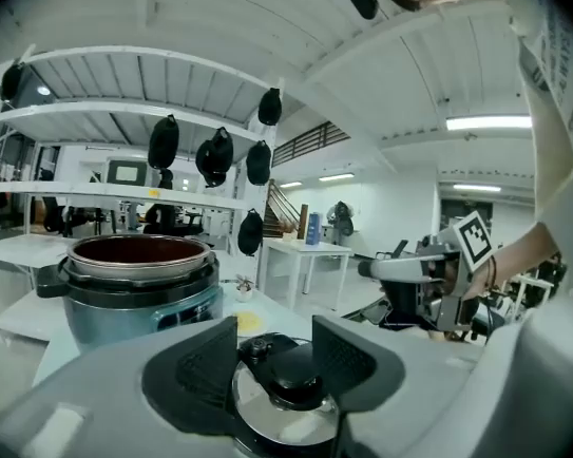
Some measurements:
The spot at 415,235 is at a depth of 10.6 ft.
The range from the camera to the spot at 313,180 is 18.5 ft.
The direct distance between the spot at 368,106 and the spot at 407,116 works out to 2.2 ft.
